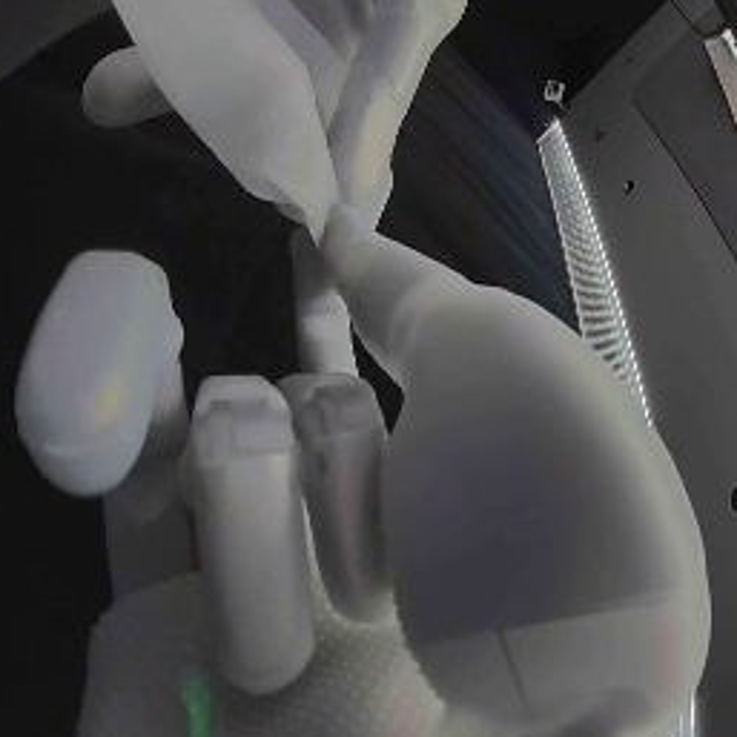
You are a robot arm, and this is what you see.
<question>What is the distance between the camera and the spot at (x=655, y=147) (feet)?</question>
<answer>5.2</answer>
<question>How far back from the lens is the spot at (x=681, y=73) (feet)?</question>
<answer>4.9</answer>
<question>How far is the spot at (x=457, y=113) from where the picture was taken (feet)?</question>
<answer>5.3</answer>
<question>The spot at (x=655, y=213) is less than 3ft from camera, true? (Y/N)</question>
<answer>N</answer>
<question>The spot at (x=583, y=47) is less than 3ft from camera, true? (Y/N)</question>
<answer>N</answer>
<question>I'm checking: the spot at (x=698, y=357) further than 6.3ft from the camera? (Y/N)</question>
<answer>N</answer>
<question>depth of the spot at (x=483, y=239)
Measure in feet.</question>
<answer>4.2</answer>
<question>Quick check: how far is the spot at (x=681, y=73) from the spot at (x=583, y=47) (feet)?</question>
<answer>2.8</answer>
